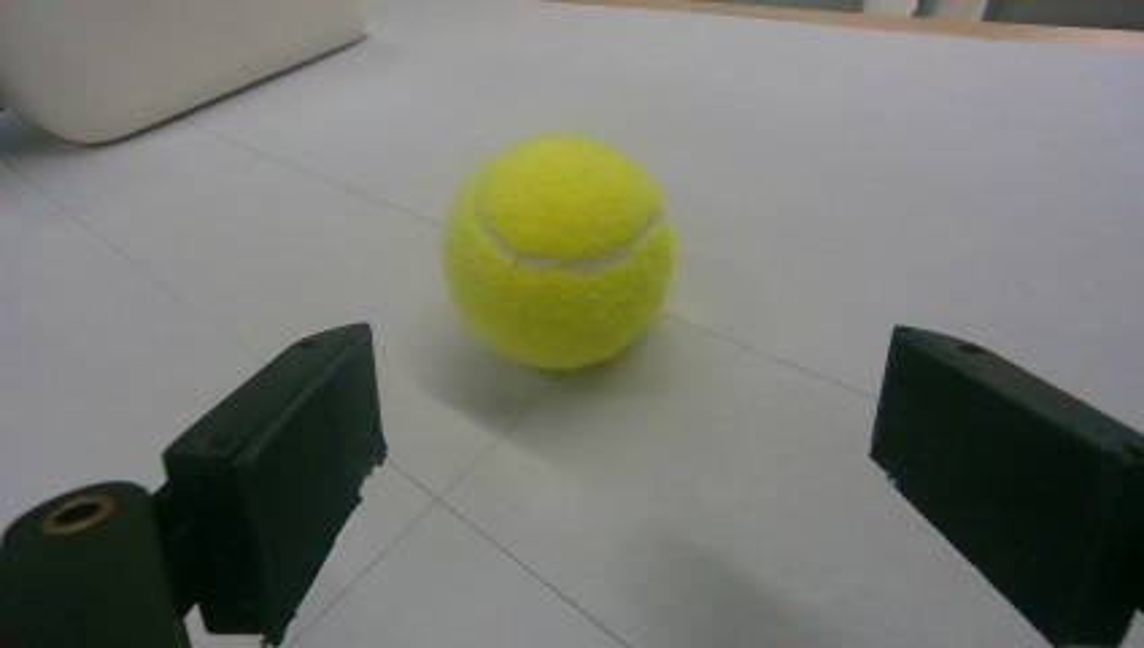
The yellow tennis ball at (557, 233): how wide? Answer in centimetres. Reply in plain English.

The yellow tennis ball at (557, 233) is roughly 6.0 cm across.

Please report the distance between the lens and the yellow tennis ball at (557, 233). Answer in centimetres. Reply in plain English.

The range from the camera to the yellow tennis ball at (557, 233) is 14.1 cm.

